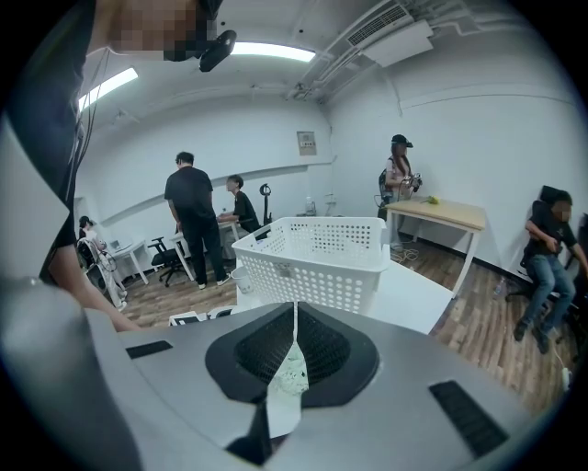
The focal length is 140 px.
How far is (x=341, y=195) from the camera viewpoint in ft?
10.796

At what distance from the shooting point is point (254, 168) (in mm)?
2581

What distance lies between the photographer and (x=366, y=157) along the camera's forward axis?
2.336 metres

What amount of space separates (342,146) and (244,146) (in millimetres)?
2098

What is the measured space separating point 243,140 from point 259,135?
345 millimetres

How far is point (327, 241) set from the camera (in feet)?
1.556

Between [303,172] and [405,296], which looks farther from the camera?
[303,172]

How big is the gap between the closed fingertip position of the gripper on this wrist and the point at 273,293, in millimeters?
267

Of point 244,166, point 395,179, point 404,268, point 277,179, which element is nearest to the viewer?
point 404,268

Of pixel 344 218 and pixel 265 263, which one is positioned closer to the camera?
pixel 265 263

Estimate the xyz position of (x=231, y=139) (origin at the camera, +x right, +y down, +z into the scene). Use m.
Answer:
(-1.217, -1.845, 2.217)

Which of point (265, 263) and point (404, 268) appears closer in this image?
point (265, 263)

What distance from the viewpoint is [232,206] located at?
269.7 centimetres

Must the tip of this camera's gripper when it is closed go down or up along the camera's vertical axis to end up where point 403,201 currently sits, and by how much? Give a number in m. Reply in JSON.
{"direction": "up", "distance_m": 0.477}

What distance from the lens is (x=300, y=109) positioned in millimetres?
2485

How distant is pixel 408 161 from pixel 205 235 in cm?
274.9

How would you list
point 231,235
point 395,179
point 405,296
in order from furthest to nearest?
1. point 231,235
2. point 395,179
3. point 405,296

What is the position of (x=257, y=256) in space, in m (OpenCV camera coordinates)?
(-0.081, 0.044, 0.296)

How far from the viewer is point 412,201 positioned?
1.411m

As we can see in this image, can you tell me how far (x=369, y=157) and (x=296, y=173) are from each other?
157.1 cm

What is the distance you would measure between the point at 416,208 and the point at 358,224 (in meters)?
1.310

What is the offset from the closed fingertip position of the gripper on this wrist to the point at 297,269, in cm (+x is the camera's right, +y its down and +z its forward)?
(1.1, 1.0, 14.7)

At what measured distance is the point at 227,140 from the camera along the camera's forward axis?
2.195 metres

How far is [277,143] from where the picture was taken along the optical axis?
2577mm

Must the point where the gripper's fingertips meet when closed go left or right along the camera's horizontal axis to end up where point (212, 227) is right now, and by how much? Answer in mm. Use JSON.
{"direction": "left", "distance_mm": 966}

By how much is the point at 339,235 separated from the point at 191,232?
64.16 inches

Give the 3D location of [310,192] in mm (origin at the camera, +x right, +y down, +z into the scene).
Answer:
(388, -1038, 3250)
